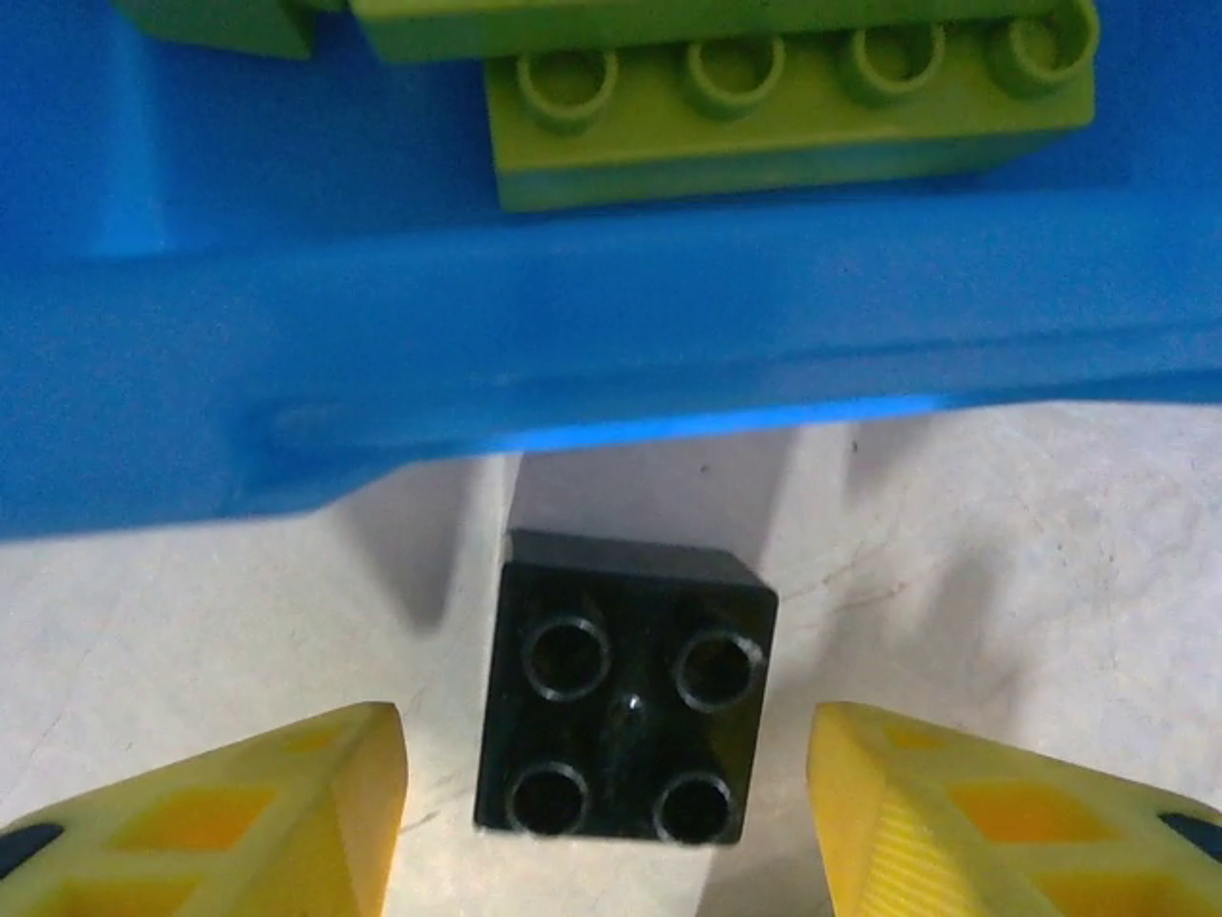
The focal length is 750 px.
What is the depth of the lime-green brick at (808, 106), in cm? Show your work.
Actual span ≈ 6.2 cm
Edge pixels: (493, 139), (1092, 78)
Apparent span = √((1092 - 493)² + (139 - 78)²) = 602 px
Depth = focal length × actual span / apparent span = 750 × 6.2 / 602 = 7.7 cm
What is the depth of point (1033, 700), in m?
0.111
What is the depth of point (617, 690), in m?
0.082
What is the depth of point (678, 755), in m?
0.082
